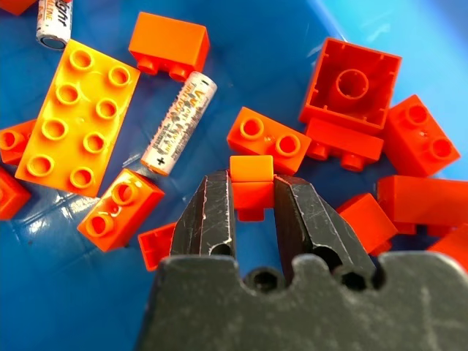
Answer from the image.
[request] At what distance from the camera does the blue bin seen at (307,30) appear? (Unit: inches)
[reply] 5.4 in
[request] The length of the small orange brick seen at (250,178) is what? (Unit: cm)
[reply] 1.6 cm
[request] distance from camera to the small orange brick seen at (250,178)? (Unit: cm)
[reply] 10.8 cm
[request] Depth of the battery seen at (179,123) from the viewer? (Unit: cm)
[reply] 12.5 cm
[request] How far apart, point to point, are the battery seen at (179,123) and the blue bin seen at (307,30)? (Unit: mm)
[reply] 76 mm
